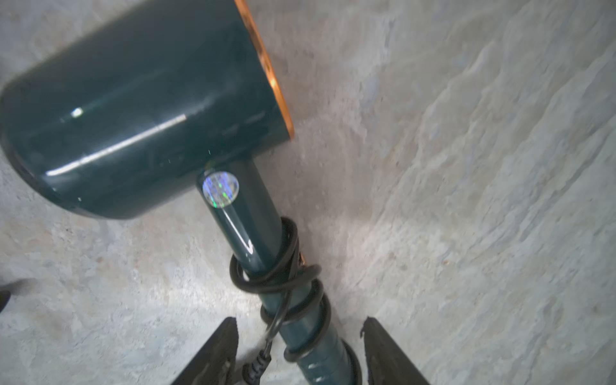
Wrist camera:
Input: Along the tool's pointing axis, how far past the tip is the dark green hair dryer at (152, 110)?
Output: 3.1 cm forward.
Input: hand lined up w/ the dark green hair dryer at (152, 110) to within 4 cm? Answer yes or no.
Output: No
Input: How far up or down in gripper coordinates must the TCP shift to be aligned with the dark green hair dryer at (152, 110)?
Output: 8.1 cm up.
